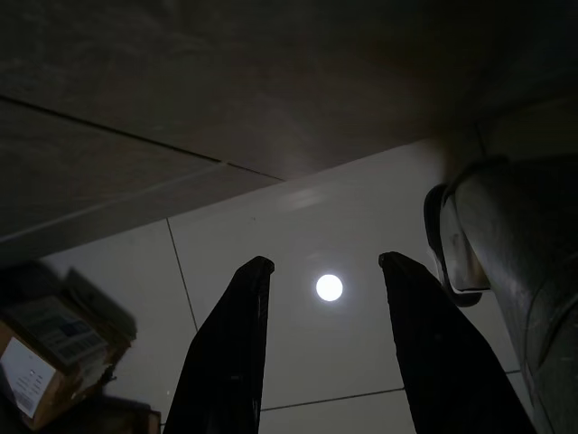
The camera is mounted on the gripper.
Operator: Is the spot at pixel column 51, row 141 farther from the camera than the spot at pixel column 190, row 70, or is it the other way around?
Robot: the spot at pixel column 51, row 141
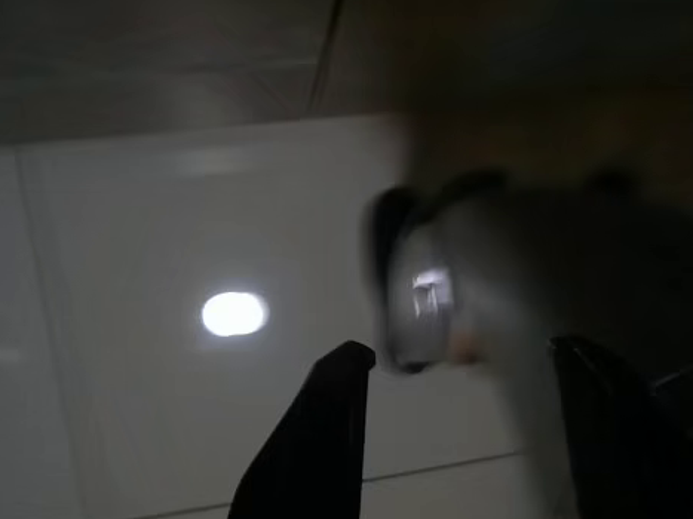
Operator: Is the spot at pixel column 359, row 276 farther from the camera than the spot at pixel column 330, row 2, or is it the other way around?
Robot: the spot at pixel column 359, row 276
